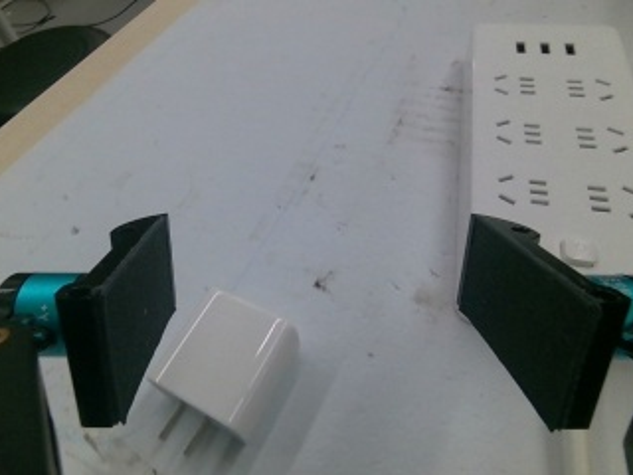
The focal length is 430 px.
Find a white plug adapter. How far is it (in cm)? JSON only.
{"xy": [222, 369], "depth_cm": 17.4}
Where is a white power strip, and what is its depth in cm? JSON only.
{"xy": [562, 173], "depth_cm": 20.9}
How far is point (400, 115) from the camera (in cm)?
29.2
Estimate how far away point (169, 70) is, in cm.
35.7
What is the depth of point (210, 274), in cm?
23.4
